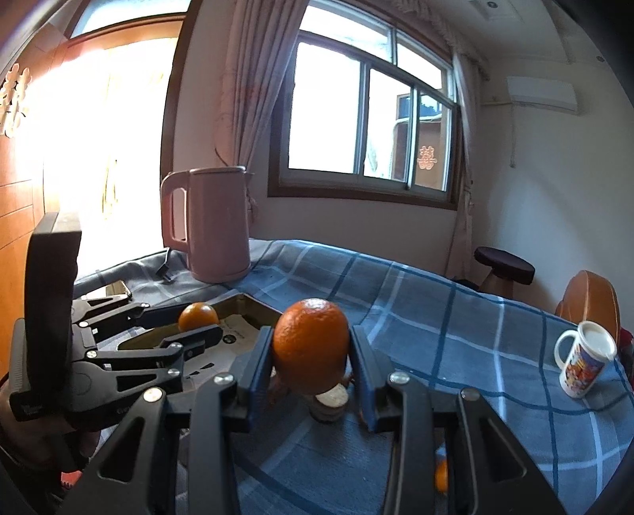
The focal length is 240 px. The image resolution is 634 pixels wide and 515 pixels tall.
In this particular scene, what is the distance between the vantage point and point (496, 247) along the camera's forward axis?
195.7 centimetres

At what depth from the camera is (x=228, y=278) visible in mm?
475

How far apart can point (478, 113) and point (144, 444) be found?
3.025 metres

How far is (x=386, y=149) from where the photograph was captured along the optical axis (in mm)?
1584

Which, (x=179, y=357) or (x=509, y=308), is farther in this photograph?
(x=509, y=308)

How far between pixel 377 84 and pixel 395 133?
1.343ft

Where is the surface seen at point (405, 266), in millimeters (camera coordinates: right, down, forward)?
(186, -9, 448)

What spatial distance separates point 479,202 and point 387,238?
1.341m

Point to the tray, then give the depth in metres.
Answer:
(254, 307), 0.337 metres

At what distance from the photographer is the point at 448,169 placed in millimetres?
1908

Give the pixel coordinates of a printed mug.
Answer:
(585, 359)

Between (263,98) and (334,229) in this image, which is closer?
(263,98)

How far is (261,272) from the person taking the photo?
510 mm

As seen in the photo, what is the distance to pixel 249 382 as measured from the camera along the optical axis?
77 millimetres

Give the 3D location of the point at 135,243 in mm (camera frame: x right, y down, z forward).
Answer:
(-1057, -169, 1188)

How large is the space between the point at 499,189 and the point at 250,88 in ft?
7.861

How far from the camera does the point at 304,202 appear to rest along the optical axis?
1.324 meters

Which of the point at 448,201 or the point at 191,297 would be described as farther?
the point at 448,201

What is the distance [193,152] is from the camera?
3.112 feet
